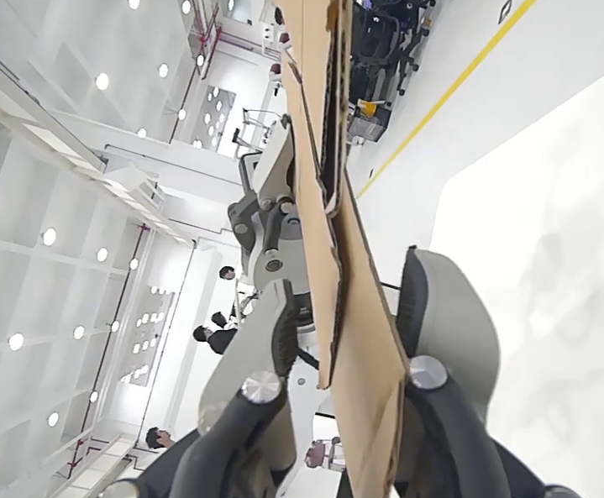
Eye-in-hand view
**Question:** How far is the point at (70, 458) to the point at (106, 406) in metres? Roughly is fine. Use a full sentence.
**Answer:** The point at (70, 458) and the point at (106, 406) sit about 0.9 m from each other.

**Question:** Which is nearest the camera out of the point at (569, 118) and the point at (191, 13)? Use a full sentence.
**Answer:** Looking at the point at (569, 118) and the point at (191, 13), what sits nearer the lens is the point at (569, 118).

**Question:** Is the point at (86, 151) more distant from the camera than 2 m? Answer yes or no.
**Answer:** yes

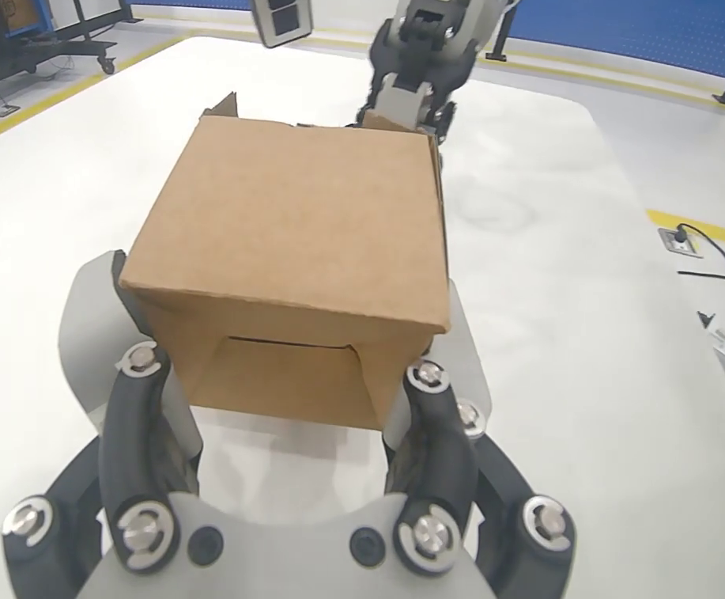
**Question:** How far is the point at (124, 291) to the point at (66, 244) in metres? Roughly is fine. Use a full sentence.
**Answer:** The point at (124, 291) and the point at (66, 244) sit about 0.2 m from each other.

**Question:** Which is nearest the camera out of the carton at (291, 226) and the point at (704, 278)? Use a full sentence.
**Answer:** Looking at the carton at (291, 226) and the point at (704, 278), what sits nearer the lens is the carton at (291, 226).

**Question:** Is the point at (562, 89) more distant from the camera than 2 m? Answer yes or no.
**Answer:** yes

